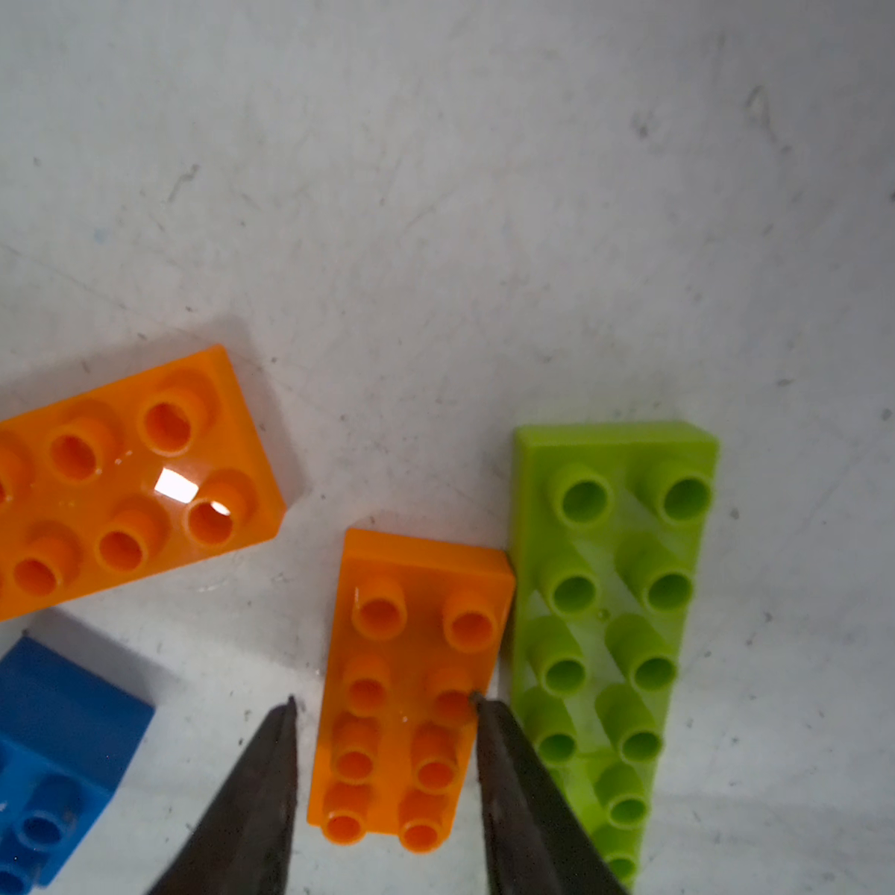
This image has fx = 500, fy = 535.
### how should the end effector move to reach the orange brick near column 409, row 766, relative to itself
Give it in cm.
Right by 0.3 cm; down by 1.0 cm; forward by 0.1 cm.

